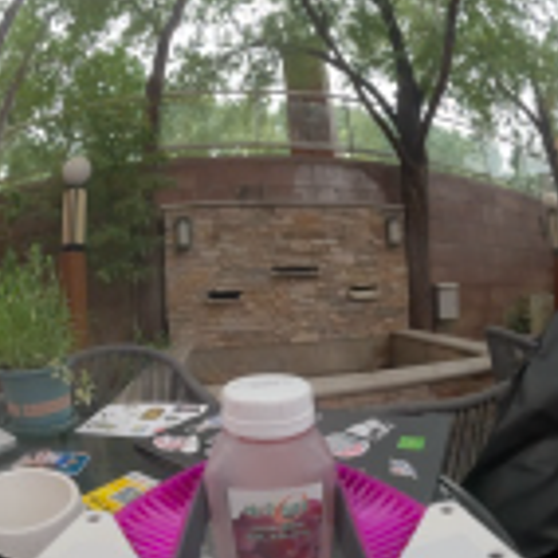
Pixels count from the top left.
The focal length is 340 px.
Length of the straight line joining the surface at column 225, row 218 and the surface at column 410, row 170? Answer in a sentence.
The surface at column 410, row 170 lies at a distance from the surface at column 225, row 218 of about 1.98 meters.
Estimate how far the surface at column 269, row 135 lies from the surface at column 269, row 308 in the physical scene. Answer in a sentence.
The distance of the surface at column 269, row 308 from the surface at column 269, row 135 is about 1.78 meters.
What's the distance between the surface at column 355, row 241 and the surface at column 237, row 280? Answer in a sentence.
The straight-line distance between the surface at column 355, row 241 and the surface at column 237, row 280 is 1.25 meters.
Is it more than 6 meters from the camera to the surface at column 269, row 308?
nope
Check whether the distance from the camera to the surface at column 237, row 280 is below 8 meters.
yep
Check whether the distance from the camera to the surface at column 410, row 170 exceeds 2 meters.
yep
